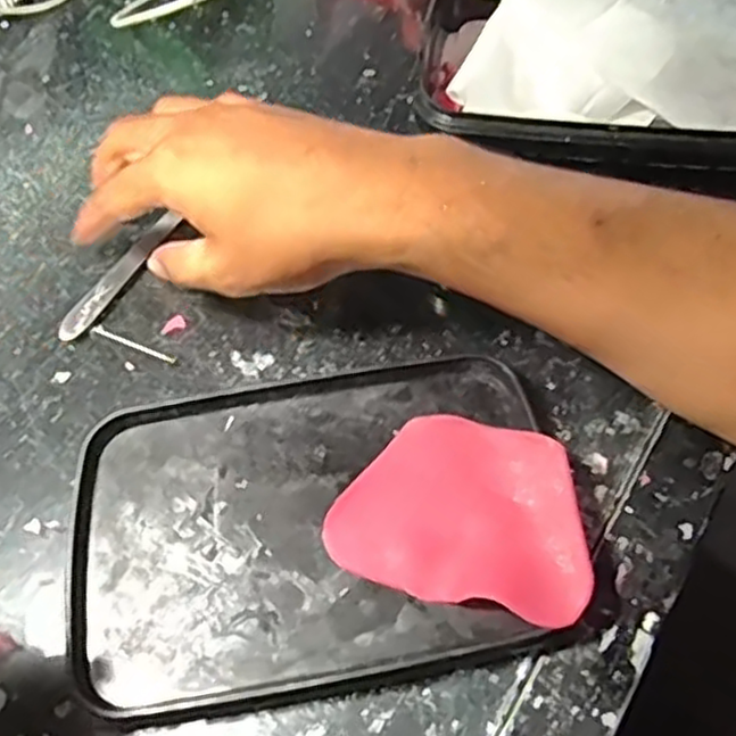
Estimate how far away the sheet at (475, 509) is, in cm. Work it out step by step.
Opposite edges: (324, 519), (595, 581)
Real size ≈ 10.5 cm
Size in the image = √((595 - 324)² + (581 - 519)²) = 278 px
Focal length ≈ 800 px
Depth = focal length × real size / size in the image = 800 × 10.5 / 278 = 30.2 cm
